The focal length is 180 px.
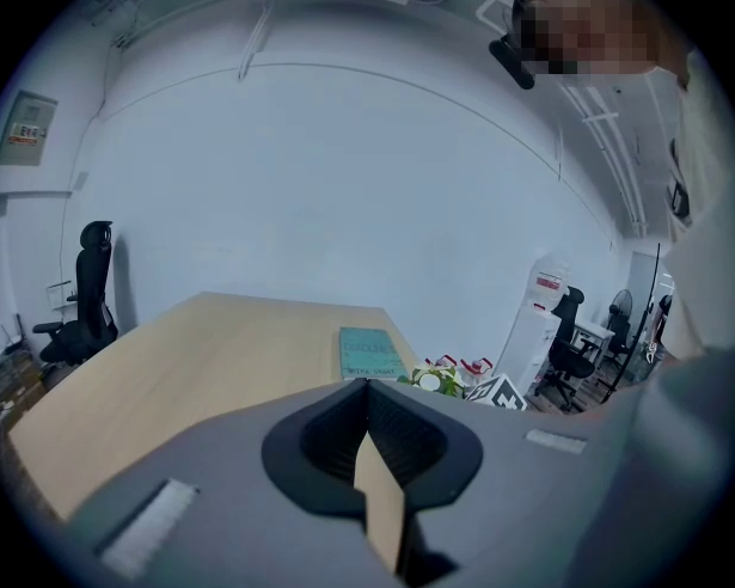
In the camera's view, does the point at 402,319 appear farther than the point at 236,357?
Yes

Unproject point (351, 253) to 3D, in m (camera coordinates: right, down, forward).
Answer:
(-0.078, -0.202, 0.892)

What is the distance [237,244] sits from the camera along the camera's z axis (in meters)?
0.775

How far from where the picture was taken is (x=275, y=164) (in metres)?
0.701

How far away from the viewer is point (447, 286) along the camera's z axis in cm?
105.1

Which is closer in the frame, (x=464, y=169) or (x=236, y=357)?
(x=236, y=357)

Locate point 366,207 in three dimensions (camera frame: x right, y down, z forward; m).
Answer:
(-0.005, -0.426, 0.838)

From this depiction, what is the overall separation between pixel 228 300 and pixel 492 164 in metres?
1.710

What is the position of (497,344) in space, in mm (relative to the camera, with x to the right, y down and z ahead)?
(1118, 434, 1331)

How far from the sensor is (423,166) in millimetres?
820

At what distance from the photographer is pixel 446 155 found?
0.819 metres

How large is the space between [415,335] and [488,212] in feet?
2.983

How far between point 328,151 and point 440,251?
78.9cm

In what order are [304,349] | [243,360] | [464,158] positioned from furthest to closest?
[464,158] > [304,349] > [243,360]

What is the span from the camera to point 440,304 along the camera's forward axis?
42.40 inches

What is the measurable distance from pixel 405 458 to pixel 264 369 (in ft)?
1.482

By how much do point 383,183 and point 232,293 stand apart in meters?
0.970

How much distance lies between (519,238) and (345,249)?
1.231 metres

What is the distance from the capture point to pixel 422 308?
3.488ft

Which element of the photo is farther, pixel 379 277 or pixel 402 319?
pixel 402 319

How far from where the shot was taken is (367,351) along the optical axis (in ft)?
1.669

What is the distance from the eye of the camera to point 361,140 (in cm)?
73.5

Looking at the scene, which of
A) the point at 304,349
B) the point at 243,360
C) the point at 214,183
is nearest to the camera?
the point at 243,360
